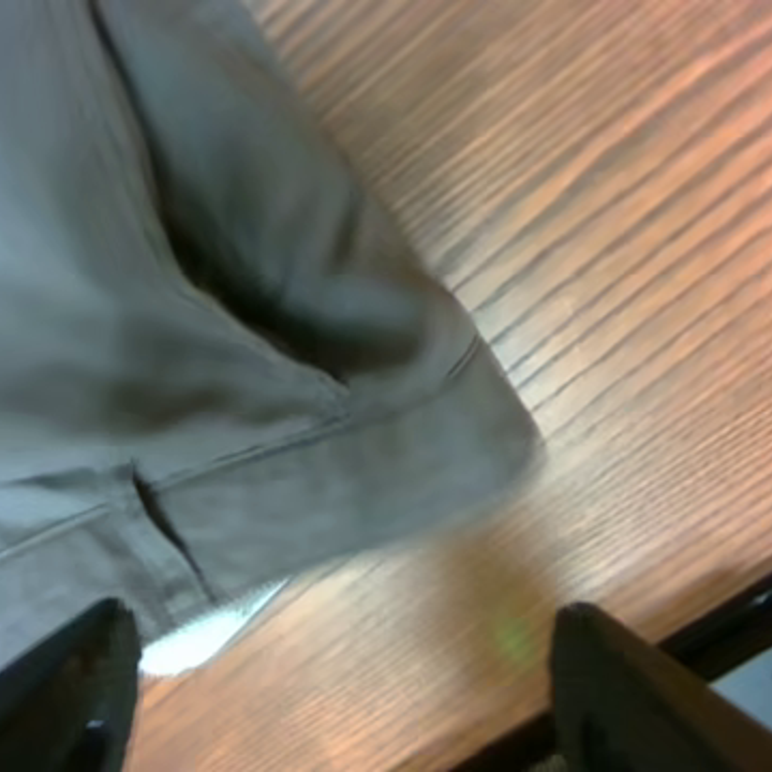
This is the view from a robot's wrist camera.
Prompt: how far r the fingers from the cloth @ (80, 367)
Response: 13.2 cm

